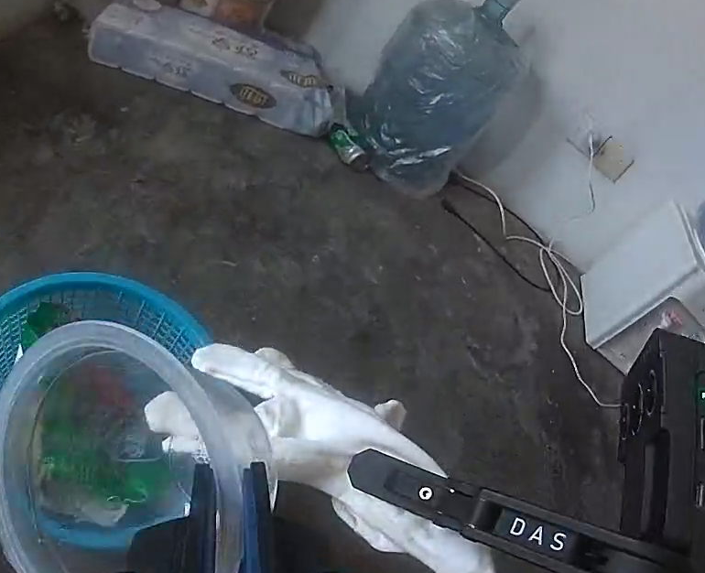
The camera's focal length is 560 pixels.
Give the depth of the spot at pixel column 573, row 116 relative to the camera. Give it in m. 1.242
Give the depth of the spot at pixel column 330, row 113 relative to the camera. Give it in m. 1.140
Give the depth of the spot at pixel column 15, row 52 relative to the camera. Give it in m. 0.908
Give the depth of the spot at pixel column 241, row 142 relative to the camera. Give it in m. 1.058
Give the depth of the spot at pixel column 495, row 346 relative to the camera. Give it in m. 1.109
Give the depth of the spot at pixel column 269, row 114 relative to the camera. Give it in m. 1.116
